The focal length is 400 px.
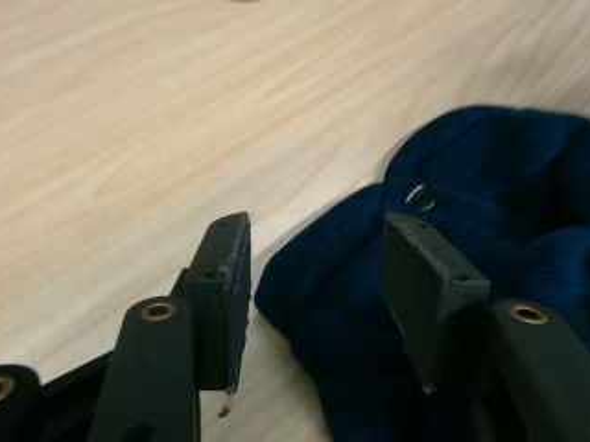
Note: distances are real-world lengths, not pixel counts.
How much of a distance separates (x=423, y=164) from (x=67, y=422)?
166 mm

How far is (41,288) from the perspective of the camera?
0.148 metres

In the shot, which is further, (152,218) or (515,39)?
(515,39)

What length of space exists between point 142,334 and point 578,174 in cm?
17.3

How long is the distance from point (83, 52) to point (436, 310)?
227 millimetres

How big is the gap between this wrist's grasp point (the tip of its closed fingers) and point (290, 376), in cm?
5.8

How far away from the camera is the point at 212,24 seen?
9.44 inches

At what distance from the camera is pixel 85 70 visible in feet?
0.683

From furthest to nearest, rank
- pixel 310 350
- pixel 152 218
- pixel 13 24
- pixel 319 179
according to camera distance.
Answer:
pixel 13 24 > pixel 319 179 > pixel 152 218 > pixel 310 350

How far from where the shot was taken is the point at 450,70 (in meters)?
0.243

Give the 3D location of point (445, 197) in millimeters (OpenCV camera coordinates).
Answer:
(63, -10, 171)

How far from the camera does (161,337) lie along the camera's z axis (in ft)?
0.202

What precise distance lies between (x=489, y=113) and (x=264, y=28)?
0.457 ft

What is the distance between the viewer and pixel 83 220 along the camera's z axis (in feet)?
0.539

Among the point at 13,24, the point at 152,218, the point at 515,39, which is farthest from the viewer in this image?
the point at 515,39

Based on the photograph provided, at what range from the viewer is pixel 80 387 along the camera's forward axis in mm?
63

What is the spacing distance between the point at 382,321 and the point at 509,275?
0.122 ft

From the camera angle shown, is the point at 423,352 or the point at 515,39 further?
the point at 515,39

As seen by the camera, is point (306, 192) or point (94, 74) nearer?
point (306, 192)

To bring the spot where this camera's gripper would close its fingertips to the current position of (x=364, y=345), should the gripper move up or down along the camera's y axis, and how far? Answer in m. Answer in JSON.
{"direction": "down", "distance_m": 0.027}

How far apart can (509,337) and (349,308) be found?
0.062 metres

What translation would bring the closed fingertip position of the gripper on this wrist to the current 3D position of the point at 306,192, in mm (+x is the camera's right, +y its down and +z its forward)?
(0, -21, 72)

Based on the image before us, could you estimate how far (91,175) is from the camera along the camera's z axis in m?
0.176

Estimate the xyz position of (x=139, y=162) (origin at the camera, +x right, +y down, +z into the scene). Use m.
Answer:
(-0.072, -0.027, 0.182)

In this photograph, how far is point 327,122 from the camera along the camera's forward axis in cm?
21.0

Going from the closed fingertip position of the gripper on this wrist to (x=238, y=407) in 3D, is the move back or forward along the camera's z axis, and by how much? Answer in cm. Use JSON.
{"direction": "forward", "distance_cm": 2.3}

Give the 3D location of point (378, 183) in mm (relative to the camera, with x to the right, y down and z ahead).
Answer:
(40, -18, 193)
